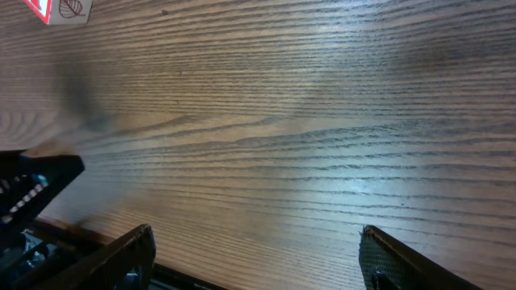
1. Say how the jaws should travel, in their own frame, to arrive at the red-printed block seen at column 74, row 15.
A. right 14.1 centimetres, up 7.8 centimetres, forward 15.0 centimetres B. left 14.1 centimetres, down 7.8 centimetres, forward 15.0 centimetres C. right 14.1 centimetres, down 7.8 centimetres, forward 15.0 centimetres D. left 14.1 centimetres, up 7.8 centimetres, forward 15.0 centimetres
D.
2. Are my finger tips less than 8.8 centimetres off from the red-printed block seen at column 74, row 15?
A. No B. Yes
A.
